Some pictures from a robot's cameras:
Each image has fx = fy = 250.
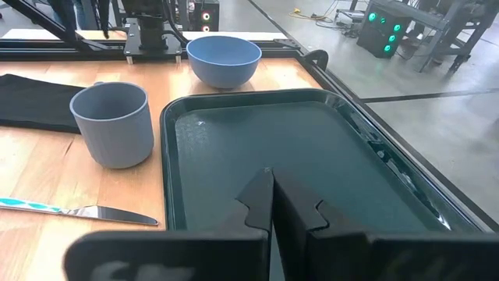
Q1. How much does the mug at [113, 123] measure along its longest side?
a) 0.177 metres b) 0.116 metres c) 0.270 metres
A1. b)

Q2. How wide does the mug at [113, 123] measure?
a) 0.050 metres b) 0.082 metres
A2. b)

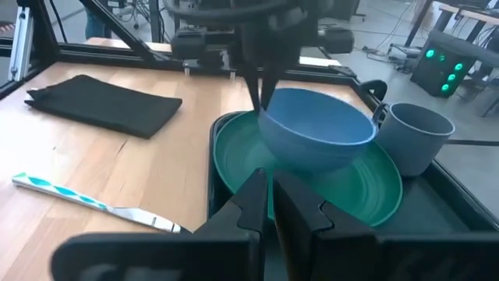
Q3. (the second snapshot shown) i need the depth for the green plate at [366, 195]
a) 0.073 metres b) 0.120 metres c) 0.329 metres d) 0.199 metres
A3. c)

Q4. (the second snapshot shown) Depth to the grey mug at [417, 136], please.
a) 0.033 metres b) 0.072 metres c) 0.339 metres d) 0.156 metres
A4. c)

